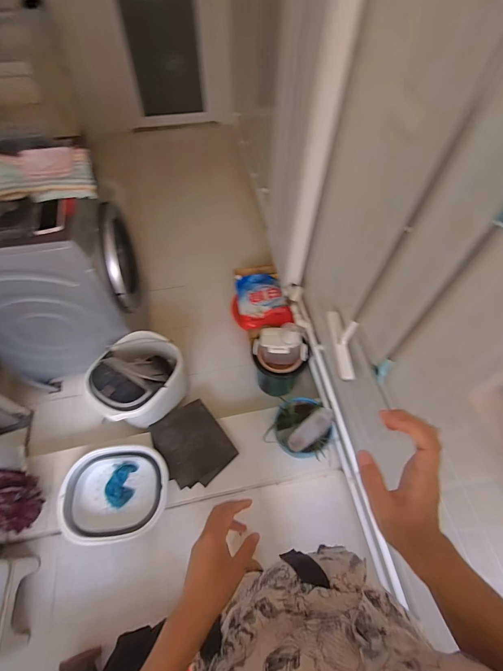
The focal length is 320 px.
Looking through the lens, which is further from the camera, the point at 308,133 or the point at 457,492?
the point at 308,133

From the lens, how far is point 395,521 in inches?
11.08

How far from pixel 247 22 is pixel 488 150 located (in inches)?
90.48

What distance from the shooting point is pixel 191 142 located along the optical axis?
250.0 cm

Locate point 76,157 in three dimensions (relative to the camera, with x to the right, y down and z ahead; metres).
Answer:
(-0.562, -0.574, 1.044)

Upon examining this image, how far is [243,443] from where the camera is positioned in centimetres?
132.5

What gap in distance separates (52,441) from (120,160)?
188.3 cm

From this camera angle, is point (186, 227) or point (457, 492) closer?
point (457, 492)

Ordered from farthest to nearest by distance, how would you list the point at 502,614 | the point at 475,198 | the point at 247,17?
the point at 247,17
the point at 475,198
the point at 502,614

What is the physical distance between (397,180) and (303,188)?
0.504 metres

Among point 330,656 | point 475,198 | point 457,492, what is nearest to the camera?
point 330,656

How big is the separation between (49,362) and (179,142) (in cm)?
189.3

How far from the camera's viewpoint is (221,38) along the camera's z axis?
2163mm

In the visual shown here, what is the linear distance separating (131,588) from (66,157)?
4.767 ft

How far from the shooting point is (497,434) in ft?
1.923

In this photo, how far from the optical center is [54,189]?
1026mm

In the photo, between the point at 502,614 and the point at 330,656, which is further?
the point at 502,614

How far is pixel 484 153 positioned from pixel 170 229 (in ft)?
7.070

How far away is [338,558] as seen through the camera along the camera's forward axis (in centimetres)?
49.2

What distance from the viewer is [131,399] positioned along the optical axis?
3.896 ft

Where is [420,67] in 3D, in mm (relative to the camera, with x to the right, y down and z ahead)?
(301, -477, 578)

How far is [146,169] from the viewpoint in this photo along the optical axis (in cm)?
232.8

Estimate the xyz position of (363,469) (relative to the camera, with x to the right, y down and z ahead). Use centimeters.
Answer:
(10.4, 12.4, 30.1)
